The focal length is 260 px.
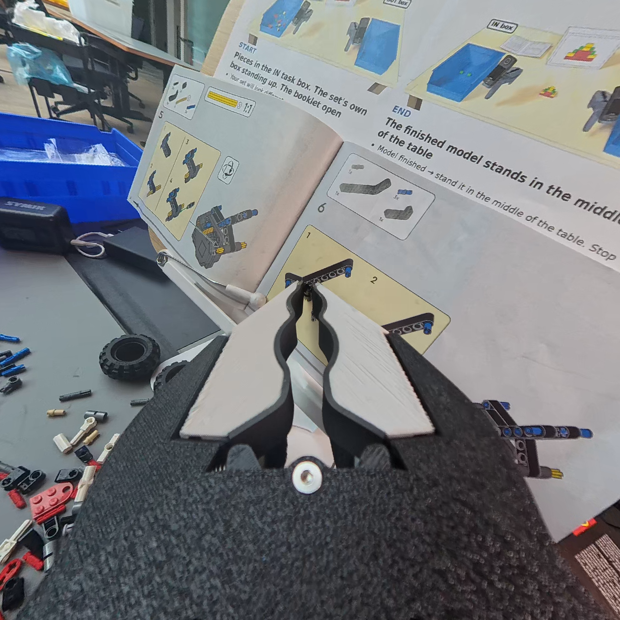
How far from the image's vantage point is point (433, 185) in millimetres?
134

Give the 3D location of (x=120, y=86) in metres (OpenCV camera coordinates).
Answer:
(-1.987, -2.353, 2.733)

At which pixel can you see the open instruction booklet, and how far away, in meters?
(268, 161), 0.163 meters

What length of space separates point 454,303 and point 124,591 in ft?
0.46

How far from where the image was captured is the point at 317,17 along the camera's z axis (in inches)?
6.46

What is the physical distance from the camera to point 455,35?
13.2 cm

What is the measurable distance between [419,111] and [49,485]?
373 millimetres

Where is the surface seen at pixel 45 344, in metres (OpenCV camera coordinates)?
(-0.295, 0.038, 0.290)

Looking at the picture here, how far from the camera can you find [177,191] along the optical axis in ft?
0.68

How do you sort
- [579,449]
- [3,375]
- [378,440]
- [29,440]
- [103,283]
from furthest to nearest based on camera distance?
[103,283] > [3,375] > [29,440] > [579,449] > [378,440]

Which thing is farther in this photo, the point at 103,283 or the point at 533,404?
the point at 103,283

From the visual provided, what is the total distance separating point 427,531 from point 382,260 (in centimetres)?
12.0

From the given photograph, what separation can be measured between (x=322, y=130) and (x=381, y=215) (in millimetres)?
60

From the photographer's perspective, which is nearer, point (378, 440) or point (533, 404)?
point (378, 440)

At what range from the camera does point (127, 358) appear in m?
0.30

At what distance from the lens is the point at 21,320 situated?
0.30 metres

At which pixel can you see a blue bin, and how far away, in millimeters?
(60, 168), 387 millimeters

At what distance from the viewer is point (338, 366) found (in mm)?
83

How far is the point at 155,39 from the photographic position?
15.967 ft
